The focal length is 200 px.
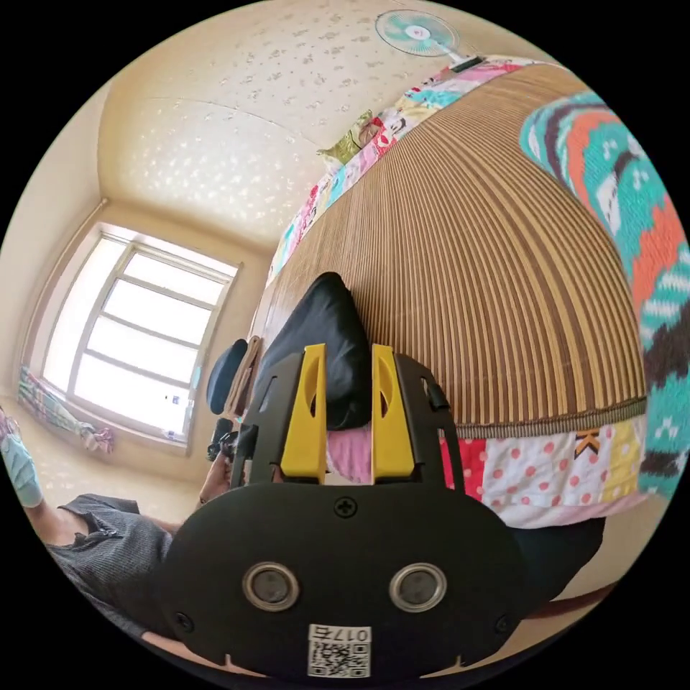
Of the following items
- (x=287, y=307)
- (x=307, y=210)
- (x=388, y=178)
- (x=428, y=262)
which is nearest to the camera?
(x=428, y=262)

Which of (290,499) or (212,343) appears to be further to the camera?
(212,343)

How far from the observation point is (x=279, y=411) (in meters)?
0.077

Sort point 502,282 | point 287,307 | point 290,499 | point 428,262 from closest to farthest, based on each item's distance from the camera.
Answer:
point 290,499
point 502,282
point 428,262
point 287,307

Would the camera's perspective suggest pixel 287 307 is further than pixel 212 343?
No

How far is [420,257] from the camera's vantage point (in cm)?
23.9

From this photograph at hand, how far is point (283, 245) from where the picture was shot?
1.304 m

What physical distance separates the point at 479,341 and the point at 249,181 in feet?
5.854

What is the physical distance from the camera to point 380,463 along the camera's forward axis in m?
0.061

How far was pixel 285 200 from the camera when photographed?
1272 millimetres

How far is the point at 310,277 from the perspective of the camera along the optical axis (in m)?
0.579

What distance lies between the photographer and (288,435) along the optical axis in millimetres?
69

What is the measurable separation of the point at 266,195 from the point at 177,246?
1.013 m

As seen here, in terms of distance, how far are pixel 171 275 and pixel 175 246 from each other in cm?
29.3

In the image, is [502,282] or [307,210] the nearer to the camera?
[502,282]

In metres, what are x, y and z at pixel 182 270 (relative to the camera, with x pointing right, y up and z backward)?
(-1.621, 0.808, -1.530)

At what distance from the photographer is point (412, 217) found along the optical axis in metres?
0.274

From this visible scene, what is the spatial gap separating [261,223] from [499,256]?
1.925m

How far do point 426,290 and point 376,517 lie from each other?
0.230 meters

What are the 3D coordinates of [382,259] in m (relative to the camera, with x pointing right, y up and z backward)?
(0.064, 0.152, -0.311)

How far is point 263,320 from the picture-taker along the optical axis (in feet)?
3.285

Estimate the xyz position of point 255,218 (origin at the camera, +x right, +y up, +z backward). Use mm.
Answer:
(-776, 1167, -1438)

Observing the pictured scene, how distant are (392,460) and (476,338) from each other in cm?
14.8
